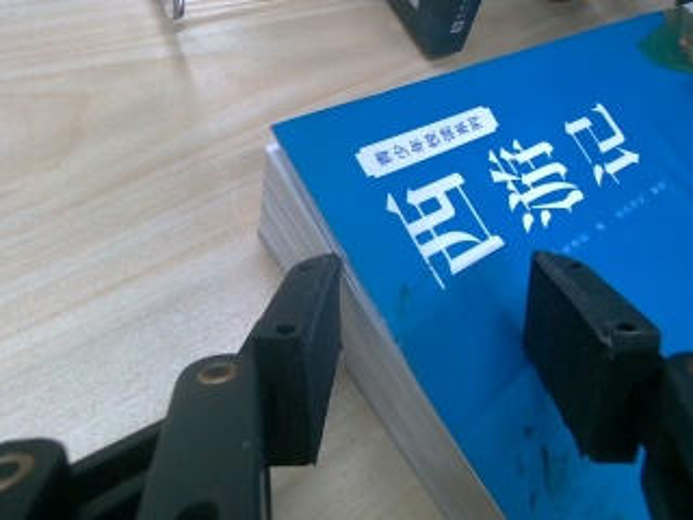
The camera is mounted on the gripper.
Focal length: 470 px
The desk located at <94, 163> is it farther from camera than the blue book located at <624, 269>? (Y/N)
Y.

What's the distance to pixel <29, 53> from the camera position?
~15.5cm.

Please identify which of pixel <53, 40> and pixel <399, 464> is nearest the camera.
Pixel <399, 464>.

